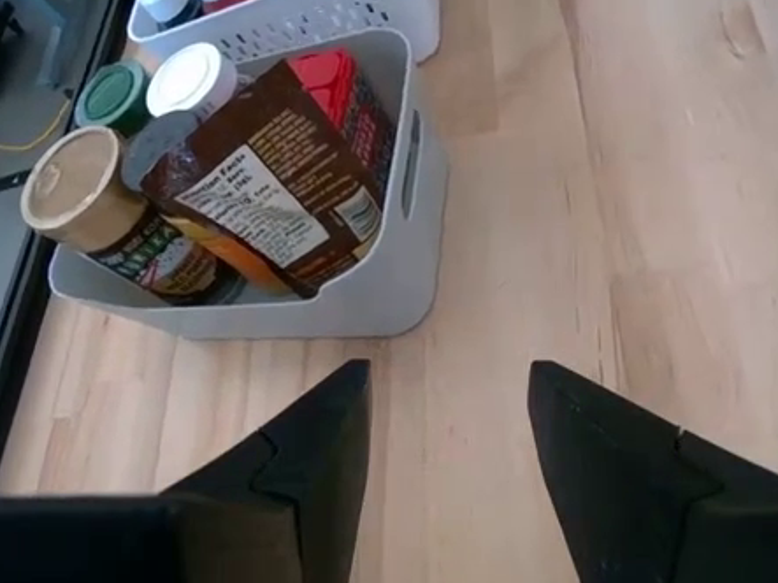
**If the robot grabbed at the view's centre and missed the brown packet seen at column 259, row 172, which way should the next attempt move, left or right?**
left

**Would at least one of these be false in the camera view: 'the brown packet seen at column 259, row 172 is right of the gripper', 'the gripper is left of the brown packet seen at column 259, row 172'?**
yes

